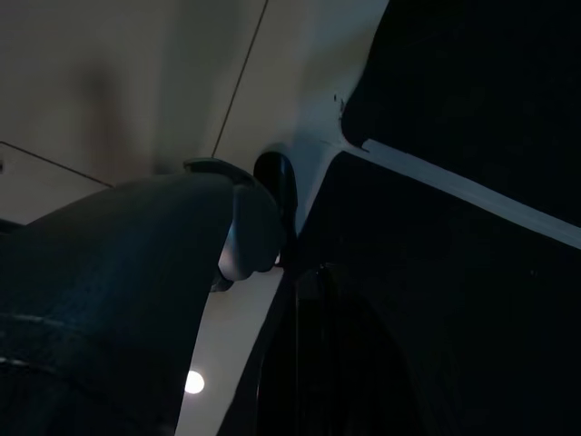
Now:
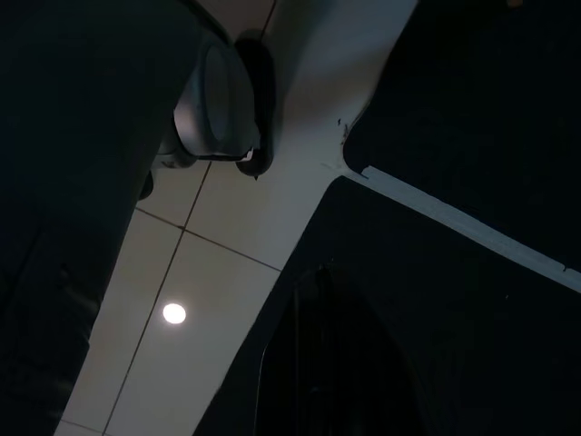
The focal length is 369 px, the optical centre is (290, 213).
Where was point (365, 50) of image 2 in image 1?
[353, 29]
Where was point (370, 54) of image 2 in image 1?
[359, 32]
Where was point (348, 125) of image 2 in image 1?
[343, 100]
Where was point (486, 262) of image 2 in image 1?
[497, 228]
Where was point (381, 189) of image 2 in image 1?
[382, 160]
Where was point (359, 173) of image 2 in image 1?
[360, 146]
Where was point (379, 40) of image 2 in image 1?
[366, 18]
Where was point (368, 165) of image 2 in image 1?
[367, 139]
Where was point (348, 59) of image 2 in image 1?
[338, 38]
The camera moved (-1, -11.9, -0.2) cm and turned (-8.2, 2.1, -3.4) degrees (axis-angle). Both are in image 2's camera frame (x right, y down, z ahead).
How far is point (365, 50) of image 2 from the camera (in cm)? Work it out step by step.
In image 1: (353, 29)
Lens distortion: small
With the camera's turn undone = (353, 29) rotated by (8.2, -2.1, 3.4) degrees = (357, -37)
Disparity in y = -37 − 50 = -87 px
Pixels from centre = -37 − 213 = -250 px
Depth = (focal length × move down − pixels from centre × move ahead) ÷ disparity = (369 × (-11.9) − (-250) × (-0.2)) ÷ (-87) = (-4391.1 − 50) ÷ (-87) = -4441.1 ÷ (-87) = 51.0 cm
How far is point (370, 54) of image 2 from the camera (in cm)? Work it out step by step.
In image 1: (359, 32)
Lens distortion: small
With the camera's turn undone = (359, 32) rotated by (8.2, -2.1, 3.4) degrees = (363, -33)
Disparity in y = -33 − 54 = -87 px
Pixels from centre = -33 − 213 = -246 px
Depth = (focal length × move down − pixels from centre × move ahead) ÷ disparity = (369 × (-11.9) − (-246) × (-0.2)) ÷ (-87) = (-4391.1 − 49.2) ÷ (-87) = -4440.3 ÷ (-87) = 51.0 cm
